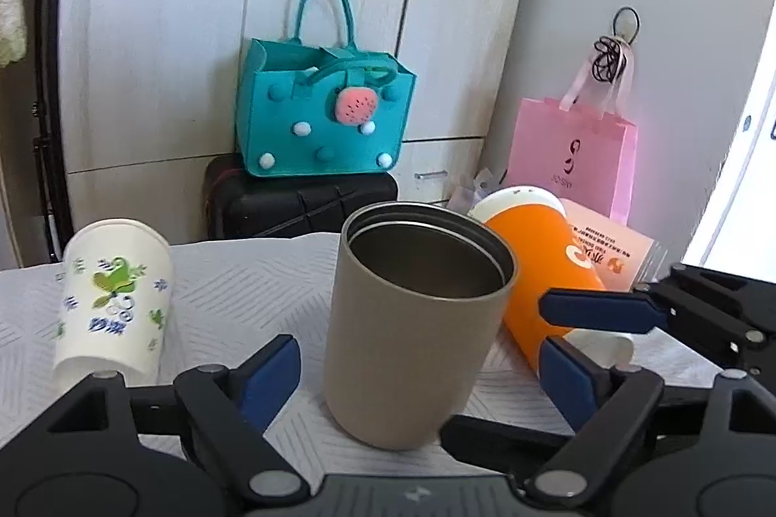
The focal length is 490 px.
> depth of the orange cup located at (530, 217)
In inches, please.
It's 12.7 in away.
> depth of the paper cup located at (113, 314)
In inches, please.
It's 7.4 in away.
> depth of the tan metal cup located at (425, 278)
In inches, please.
It's 9.2 in away.
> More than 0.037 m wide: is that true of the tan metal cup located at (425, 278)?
Yes
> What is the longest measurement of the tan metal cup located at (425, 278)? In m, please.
Maybe 0.118 m.
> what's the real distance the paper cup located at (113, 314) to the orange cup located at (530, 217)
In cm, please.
I'd say 25.7 cm.
